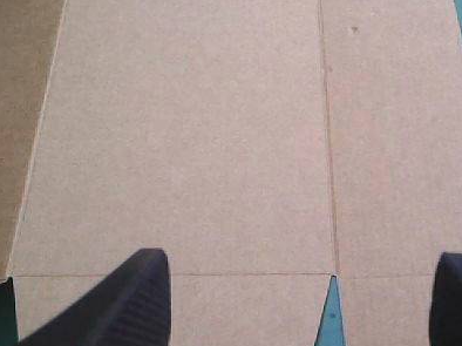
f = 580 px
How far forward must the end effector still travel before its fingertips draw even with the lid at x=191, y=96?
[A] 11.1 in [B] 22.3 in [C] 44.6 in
[A]
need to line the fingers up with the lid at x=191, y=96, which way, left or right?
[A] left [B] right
[A]
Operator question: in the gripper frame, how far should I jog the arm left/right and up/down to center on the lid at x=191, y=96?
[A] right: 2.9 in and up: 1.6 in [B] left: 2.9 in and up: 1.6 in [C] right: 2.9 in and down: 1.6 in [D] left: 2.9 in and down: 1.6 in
[D]
